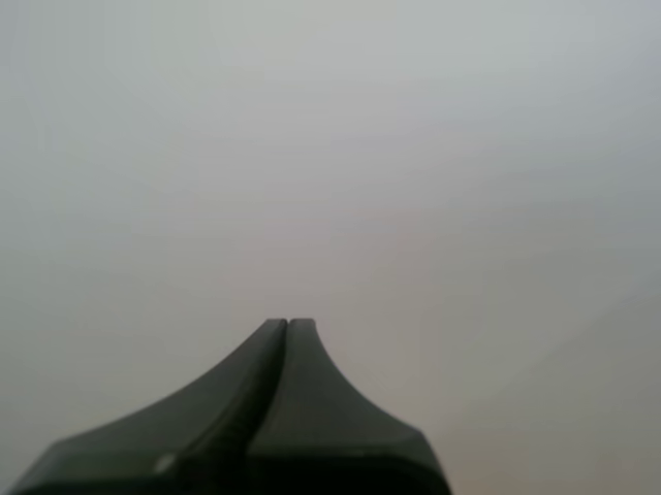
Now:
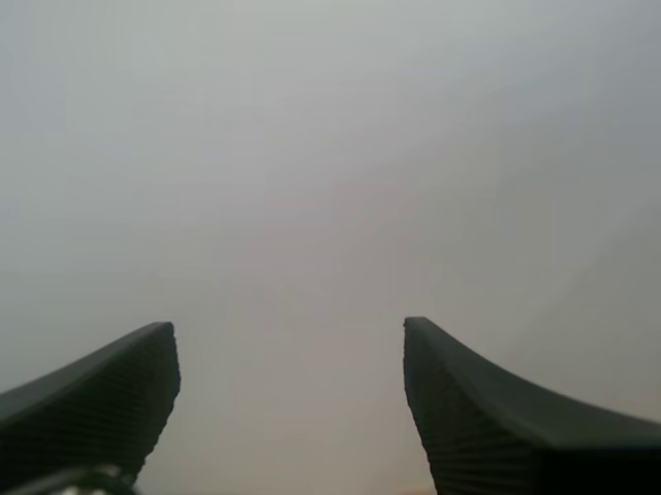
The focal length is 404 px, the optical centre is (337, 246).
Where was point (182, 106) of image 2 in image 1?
[219, 139]
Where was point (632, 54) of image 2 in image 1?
[623, 177]
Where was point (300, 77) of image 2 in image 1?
[331, 136]
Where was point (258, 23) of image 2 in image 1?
[305, 83]
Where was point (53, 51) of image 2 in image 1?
[116, 67]
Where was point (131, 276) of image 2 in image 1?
[130, 283]
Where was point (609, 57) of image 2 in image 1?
[604, 176]
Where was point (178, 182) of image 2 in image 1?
[198, 204]
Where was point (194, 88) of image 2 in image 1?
[235, 125]
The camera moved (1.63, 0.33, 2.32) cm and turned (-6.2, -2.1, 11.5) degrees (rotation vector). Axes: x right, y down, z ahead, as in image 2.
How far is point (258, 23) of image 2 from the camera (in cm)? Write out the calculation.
Same point in image 1: (305, 83)
Lens distortion: small
Corrected for the turn = (305, 83) rotated by (6.2, 2.1, -11.5) degrees = (281, 40)
Shift in x = 281 - 258 = 23 px
Pixels from centre = 281 - 337 = -56 px
Depth = (focal length * move right - pixels from centre * move ahead) / shift = (404 * 1.63 - (-56) * 2.32) / 23 = (658.52 - (-129.92)) / 23 = 788.44 / 23 = 34.3 cm
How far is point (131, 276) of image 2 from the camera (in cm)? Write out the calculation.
Same point in image 1: (130, 283)
Lens distortion: small
Corrected for the turn = (130, 283) rotated by (6.2, 2.1, -11.5) degrees = (157, 277)
Shift in x = 157 - 131 = 26 px
Pixels from centre = 157 - 337 = -180 px
Depth = (focal length * move right - pixels from centre * move ahead) / shift = (404 * 1.63 - (-180) * 2.32) / 26 = (658.52 - (-417.6)) / 26 = 1076.12 / 26 = 41.4 cm
